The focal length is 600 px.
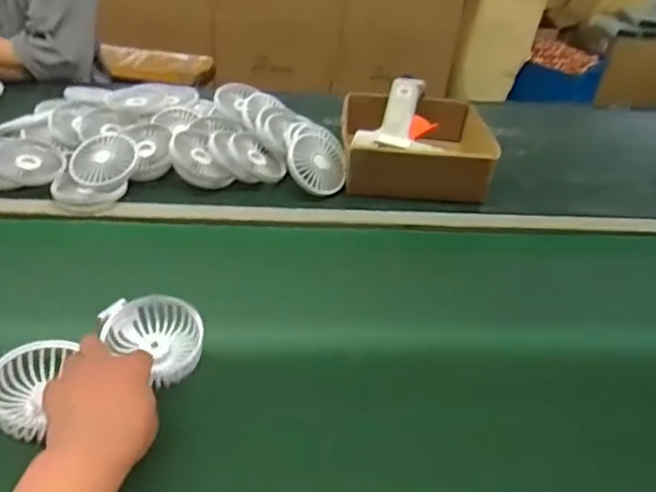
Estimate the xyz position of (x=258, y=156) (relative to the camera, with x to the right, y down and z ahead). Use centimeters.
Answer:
(-9.8, -12.5, 83.5)

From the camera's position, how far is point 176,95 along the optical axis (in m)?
0.911

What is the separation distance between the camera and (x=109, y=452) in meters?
0.382

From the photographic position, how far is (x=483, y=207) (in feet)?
2.678

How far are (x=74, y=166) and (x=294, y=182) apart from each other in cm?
28.6

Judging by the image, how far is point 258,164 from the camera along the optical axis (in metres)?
0.823

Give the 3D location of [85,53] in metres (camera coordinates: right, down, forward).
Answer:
(-0.444, -0.353, 1.096)

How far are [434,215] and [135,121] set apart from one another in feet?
1.448

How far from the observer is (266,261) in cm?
86.9

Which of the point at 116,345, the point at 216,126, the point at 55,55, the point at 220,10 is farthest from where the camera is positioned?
the point at 220,10

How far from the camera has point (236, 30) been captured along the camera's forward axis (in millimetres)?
2707

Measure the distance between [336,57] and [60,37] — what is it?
189.8cm

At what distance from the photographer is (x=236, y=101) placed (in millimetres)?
887

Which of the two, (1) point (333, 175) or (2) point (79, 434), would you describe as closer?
(2) point (79, 434)

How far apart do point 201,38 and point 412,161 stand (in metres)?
2.201

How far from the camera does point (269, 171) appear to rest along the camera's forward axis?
0.830 m

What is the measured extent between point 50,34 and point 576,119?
94.3 centimetres

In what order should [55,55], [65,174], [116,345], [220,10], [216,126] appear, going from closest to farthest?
[116,345] < [65,174] < [216,126] < [55,55] < [220,10]

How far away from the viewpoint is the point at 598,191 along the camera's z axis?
0.885 metres

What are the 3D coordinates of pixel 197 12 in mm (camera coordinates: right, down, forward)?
(-577, -1036, 2649)

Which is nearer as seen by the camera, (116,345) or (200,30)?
(116,345)

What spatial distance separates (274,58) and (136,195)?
215.8cm

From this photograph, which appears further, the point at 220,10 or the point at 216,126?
the point at 220,10
